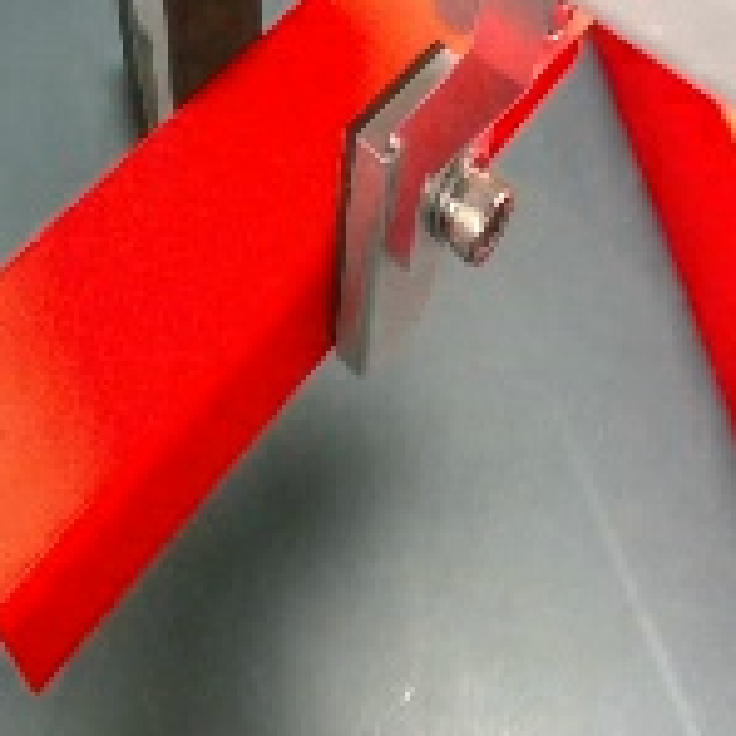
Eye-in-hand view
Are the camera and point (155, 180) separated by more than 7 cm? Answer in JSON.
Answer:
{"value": true}
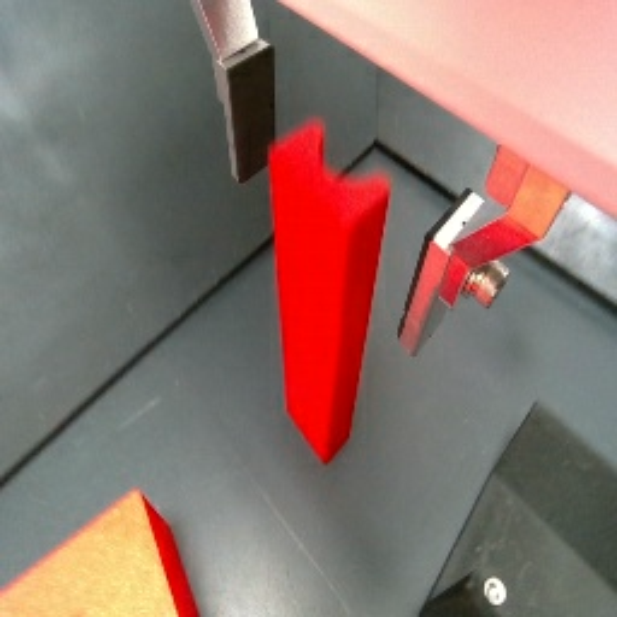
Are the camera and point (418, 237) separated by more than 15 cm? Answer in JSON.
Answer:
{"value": true}
